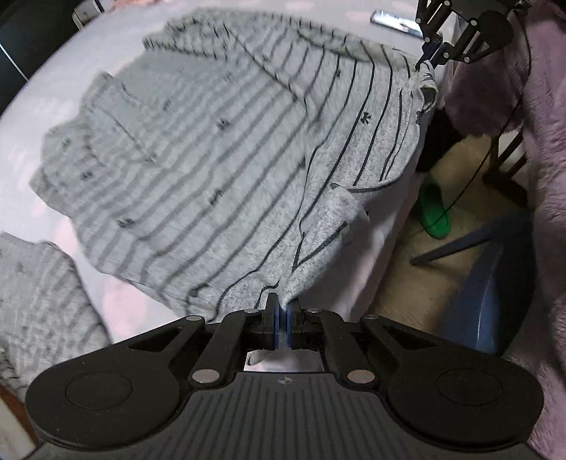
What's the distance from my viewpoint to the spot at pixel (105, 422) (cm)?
around 3.7 cm
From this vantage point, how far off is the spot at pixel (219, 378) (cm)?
around 6.0 cm
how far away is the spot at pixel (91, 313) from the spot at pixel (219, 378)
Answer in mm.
around 238 mm
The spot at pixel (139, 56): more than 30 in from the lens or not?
no
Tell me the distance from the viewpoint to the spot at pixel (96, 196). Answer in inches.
around 10.2 in
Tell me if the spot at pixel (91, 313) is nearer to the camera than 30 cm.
yes
